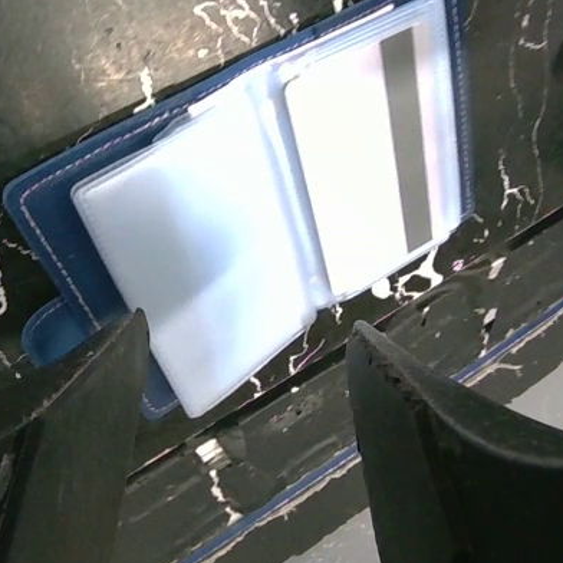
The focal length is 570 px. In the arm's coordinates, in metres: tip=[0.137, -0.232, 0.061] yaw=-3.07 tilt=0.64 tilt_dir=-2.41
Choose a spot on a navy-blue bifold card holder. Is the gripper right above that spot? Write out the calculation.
Navy-blue bifold card holder: pixel (250, 203)
Going straight down, the gripper lands at: (199, 278)
Error right in the image: about 0.020 m
Error up in the image: about 0.020 m
Image right, in the arm's axes = (cos(yaw), sin(yaw)) = (cos(-3.07), sin(-3.07)) = (-0.997, -0.072)
Image up, in the arm's axes = (-sin(yaw), cos(yaw)) = (0.072, -0.997)
Move = error right * image right + error up * image up = 0.020 * (-0.997, -0.072) + 0.020 * (0.072, -0.997) = (-0.018, -0.021) m
Target = tip + move = (0.137, -0.232) + (-0.018, -0.021) = (0.119, -0.253) m
Distance to move = sqrt((-0.018)^2 + (-0.021)^2) = 0.028 m
Lined up (within 0.02 m)? 0.028 >= 0.02, so no
